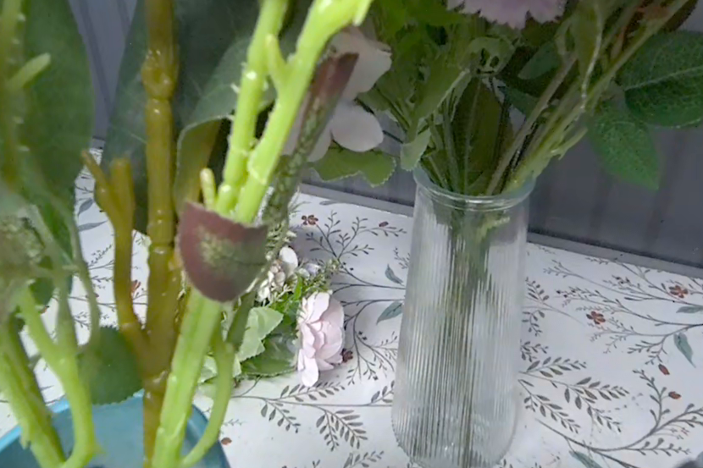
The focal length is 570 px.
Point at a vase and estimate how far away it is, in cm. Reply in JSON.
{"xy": [456, 395], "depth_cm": 34.9}
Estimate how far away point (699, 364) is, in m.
0.465
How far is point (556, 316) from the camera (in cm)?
50.4
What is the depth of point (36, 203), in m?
0.108
